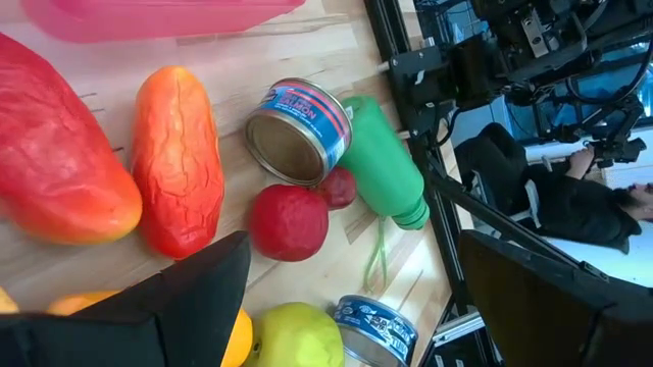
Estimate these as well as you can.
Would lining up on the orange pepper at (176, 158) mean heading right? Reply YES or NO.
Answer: NO.
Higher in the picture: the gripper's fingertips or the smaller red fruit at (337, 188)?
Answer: In the picture, the smaller red fruit at (337, 188) appears higher than the gripper's fingertips.
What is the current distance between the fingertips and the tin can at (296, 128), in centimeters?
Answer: The tin can at (296, 128) is 15.5 centimeters away.
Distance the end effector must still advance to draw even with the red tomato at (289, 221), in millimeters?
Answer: About 131 millimeters.
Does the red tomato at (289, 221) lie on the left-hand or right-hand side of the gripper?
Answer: Confirmed: left.
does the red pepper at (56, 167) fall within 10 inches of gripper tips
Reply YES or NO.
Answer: YES.
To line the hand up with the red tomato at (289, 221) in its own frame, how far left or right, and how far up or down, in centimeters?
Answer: In the gripper's frame, pointing the fingers straight at the red tomato at (289, 221) calls for a shift of 4.0 centimeters left and 5.5 centimeters down.
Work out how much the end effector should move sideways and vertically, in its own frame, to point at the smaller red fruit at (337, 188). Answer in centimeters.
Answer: Move the gripper 0.3 centimeters left and 5.5 centimeters down.
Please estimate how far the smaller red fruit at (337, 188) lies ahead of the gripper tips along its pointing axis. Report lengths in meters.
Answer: Still 0.205 meters.
